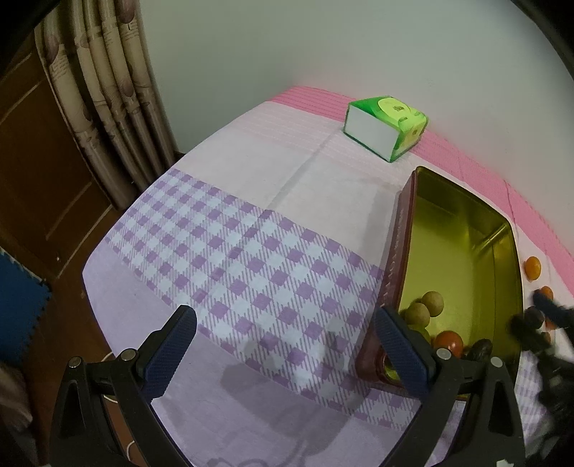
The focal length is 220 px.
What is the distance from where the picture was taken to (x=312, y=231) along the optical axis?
0.725ft

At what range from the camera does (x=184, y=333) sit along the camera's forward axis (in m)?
0.090

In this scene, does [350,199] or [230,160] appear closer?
[350,199]

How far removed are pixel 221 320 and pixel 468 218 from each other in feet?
1.078

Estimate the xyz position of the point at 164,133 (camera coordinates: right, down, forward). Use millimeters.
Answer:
(-569, -519, 831)

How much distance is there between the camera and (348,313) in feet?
0.595

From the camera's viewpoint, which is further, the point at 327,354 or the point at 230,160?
the point at 230,160

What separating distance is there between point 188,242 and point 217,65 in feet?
2.025

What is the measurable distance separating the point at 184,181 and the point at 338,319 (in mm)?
241

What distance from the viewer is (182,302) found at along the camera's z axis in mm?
182

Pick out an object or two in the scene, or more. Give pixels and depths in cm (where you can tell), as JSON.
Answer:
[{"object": "tan fruits", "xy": [432, 304], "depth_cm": 16.4}, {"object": "curtain", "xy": [107, 90]}, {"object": "green tissue box", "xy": [385, 127], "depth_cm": 25.9}, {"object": "tin", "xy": [502, 251]}]

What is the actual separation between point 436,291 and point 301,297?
0.426 ft

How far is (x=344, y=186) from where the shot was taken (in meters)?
0.257

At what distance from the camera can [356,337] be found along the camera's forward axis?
17.0 centimetres

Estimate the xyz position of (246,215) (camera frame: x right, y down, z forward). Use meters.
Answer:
(-0.041, -0.031, 0.231)

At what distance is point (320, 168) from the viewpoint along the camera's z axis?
273 mm

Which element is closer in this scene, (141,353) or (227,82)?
(141,353)

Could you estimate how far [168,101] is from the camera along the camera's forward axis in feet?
2.308
